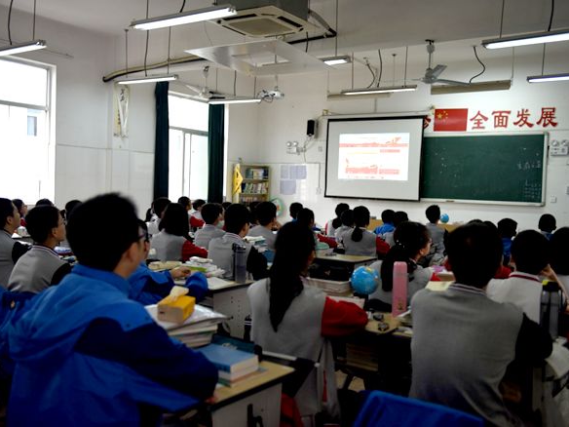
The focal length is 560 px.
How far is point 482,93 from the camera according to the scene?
31.4 ft

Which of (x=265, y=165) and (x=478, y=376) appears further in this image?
(x=265, y=165)

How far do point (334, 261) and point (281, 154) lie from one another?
6.66 m

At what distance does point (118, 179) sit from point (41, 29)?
2.57 meters

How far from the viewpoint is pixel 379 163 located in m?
10.5

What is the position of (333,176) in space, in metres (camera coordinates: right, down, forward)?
(0.98, -0.73, 11.12)

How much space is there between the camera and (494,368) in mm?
1923

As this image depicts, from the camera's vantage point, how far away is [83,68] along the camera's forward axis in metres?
8.90

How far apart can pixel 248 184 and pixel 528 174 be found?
17.7 feet

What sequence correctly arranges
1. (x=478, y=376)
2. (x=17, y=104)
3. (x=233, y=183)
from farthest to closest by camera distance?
(x=233, y=183) → (x=17, y=104) → (x=478, y=376)

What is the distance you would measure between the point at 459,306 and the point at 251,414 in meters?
0.81

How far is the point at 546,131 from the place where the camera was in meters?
9.03

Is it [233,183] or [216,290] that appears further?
[233,183]

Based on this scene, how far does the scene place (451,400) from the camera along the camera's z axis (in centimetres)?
196

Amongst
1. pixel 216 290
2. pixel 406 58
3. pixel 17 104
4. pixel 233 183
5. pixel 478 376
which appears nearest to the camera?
pixel 478 376

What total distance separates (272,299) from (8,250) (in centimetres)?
245

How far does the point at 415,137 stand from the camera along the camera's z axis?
10.1m

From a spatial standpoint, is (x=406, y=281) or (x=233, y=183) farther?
(x=233, y=183)

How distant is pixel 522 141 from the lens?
9.21 metres

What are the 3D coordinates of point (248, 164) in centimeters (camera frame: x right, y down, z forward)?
(-76, -105, 1190)

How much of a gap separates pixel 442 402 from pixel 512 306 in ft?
1.38

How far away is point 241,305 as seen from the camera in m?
3.90

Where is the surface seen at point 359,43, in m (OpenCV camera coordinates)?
(0.93, -2.13, 6.99)
